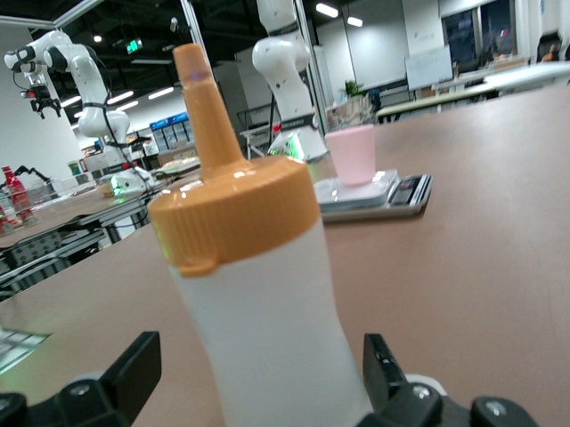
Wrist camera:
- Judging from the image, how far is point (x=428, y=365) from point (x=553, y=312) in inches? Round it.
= 4
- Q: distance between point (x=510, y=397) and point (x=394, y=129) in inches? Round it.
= 51
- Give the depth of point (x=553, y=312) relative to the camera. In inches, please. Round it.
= 9
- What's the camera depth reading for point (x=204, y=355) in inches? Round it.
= 11
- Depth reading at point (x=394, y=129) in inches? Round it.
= 54
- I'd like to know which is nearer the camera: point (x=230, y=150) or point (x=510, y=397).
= point (x=230, y=150)
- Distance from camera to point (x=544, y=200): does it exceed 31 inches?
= no
